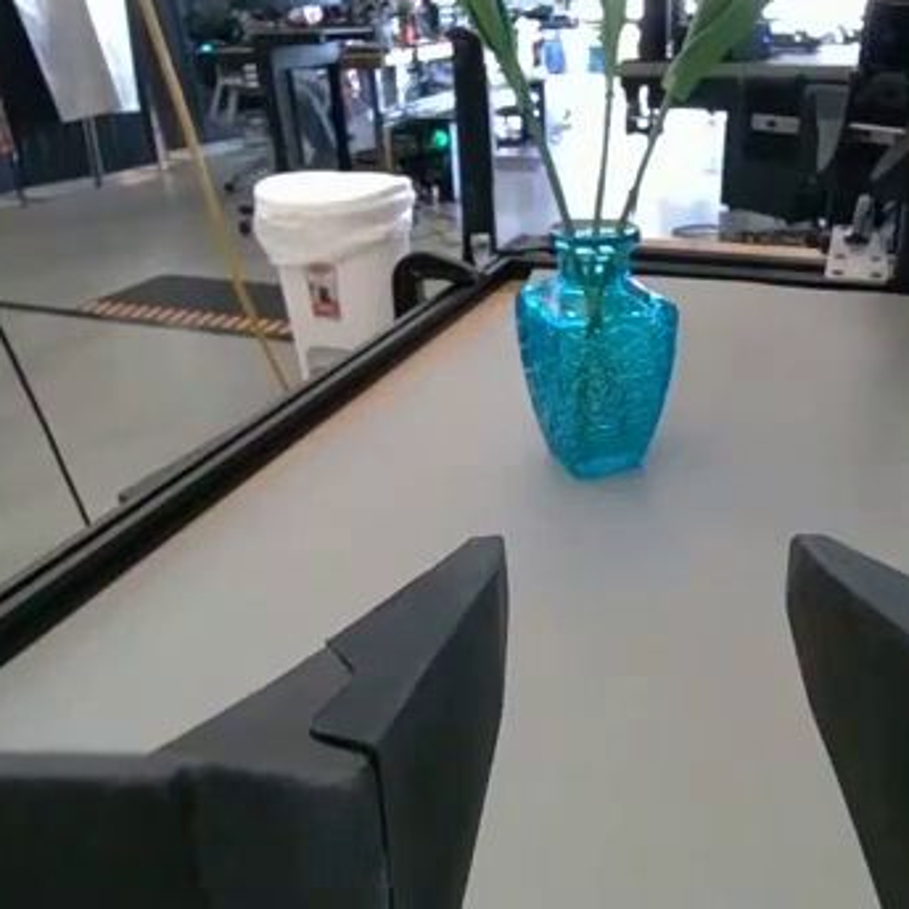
If a spotlight crossed the photo starting at the right edge, would it light the blue vase before or after lighting the centre?
Answer:
Before
If a hand at the photo's centre reaches for the blue vase, does it go right or left?
Answer:
Right
